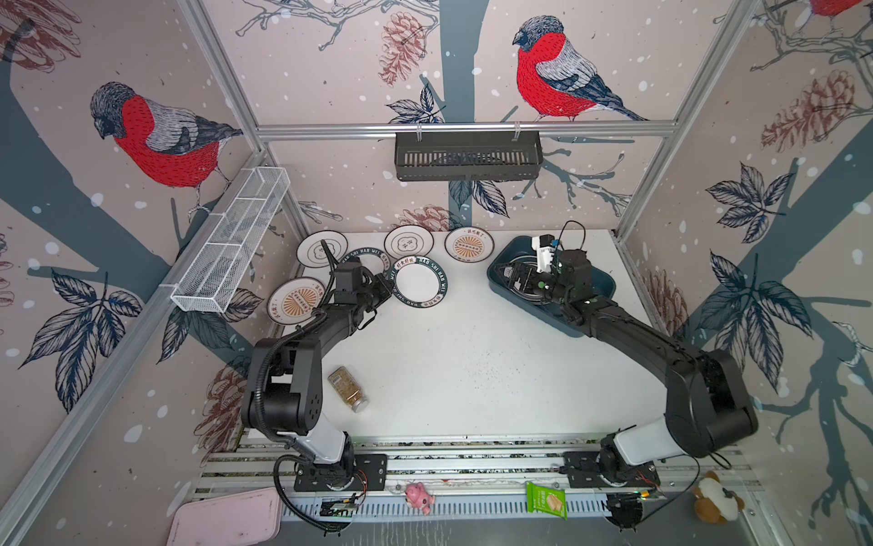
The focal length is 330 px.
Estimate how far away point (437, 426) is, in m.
0.808
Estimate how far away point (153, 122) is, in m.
0.649
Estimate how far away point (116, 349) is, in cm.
55.3
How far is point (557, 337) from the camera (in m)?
0.963
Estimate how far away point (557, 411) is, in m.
0.848
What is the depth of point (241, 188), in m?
0.847
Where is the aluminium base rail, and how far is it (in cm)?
(515, 477), 74.4 cm
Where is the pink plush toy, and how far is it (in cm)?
(416, 496), 69.3 cm
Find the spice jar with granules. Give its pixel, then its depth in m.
(343, 381), 0.833 m
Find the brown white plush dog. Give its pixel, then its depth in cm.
(713, 503), 68.2 cm
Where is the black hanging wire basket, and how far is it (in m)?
(418, 156), 0.953 m
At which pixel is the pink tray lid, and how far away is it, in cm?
(243, 517), 67.7 cm
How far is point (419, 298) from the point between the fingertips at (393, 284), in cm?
8.6
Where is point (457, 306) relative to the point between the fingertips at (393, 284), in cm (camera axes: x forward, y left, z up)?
7.3, -18.6, -7.2
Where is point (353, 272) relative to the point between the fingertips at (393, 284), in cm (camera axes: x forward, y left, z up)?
-21.1, 5.6, 4.1
